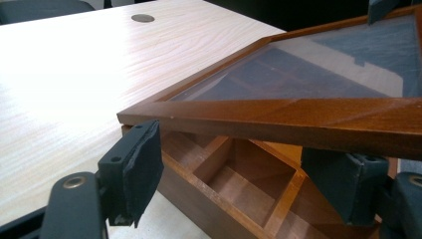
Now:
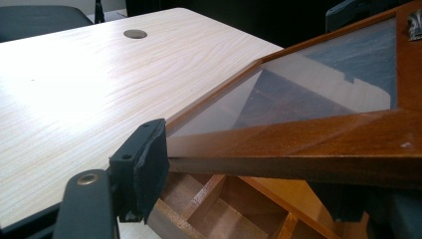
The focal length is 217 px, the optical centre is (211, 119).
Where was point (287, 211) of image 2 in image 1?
[294, 169]
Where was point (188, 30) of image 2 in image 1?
[195, 15]
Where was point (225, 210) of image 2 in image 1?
[231, 176]
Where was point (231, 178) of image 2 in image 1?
[238, 142]
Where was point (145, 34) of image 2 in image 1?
[153, 18]
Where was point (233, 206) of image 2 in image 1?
[239, 172]
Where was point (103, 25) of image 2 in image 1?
[110, 10]
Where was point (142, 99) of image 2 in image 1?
[149, 75]
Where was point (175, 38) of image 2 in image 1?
[182, 22]
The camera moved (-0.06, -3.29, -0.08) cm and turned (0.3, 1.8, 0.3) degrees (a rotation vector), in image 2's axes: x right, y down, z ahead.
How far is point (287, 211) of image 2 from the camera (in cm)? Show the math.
Same point in image 1: (294, 169)
Lens distortion: small
With the camera's turn undone = (294, 169) rotated by (-0.3, -1.8, -0.3) degrees = (287, 169)
Shift in y = 169 - 211 = -42 px
Pixels from centre = 169 - 119 = 50 px
Depth = (focal length * move down - pixels from centre * move ahead) / shift = (217 * (-3.29) - 50 * (-0.08)) / (-42) = (-713.93 - (-4)) / (-42) = -709.93 / (-42) = 16.9 cm
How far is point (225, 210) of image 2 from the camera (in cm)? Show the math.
Same point in image 1: (231, 176)
Lens distortion: small
With the camera's turn undone = (231, 176) rotated by (-0.3, -1.8, -0.3) degrees = (224, 177)
Shift in y = 177 - 210 = -33 px
Pixels from centre = 177 - 119 = 58 px
Depth = (focal length * move down - pixels from centre * move ahead) / shift = (217 * (-3.29) - 58 * (-0.08)) / (-33) = (-713.93 - (-4.64)) / (-33) = -709.29 / (-33) = 21.5 cm
